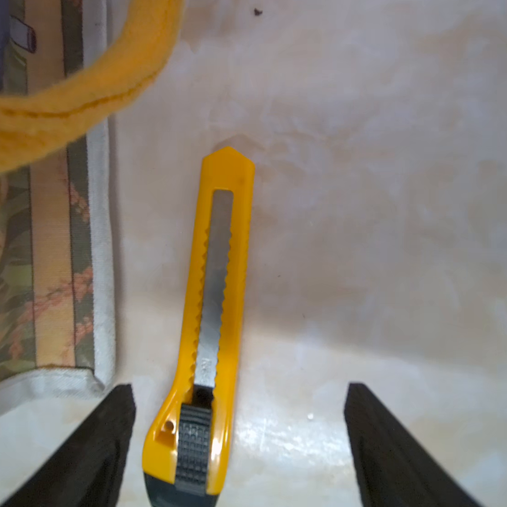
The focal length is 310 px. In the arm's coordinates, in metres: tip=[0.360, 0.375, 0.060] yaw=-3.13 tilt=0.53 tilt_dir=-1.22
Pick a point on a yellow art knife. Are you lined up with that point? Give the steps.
Yellow art knife: pixel (219, 301)
Where the gripper would land: (259, 357)
Offset right in the image: about -0.017 m
Offset up in the image: about 0.024 m
Image right, in the arm's axes = (cos(yaw), sin(yaw)) = (cos(-3.13), sin(-3.13)) = (-1.000, -0.012)
Image up, in the arm's axes = (-sin(yaw), cos(yaw)) = (0.012, -1.000)
Move = offset right * image right + offset up * image up = -0.017 * (-1.000, -0.012) + 0.024 * (0.012, -1.000) = (0.017, -0.024) m
Goal = tip + move = (0.360, 0.375) + (0.017, -0.024) = (0.377, 0.351) m
Length of the move = sqrt(0.017^2 + (-0.024)^2) = 0.029 m
Lined up (within 0.02 m)? 0.029 >= 0.02, so no
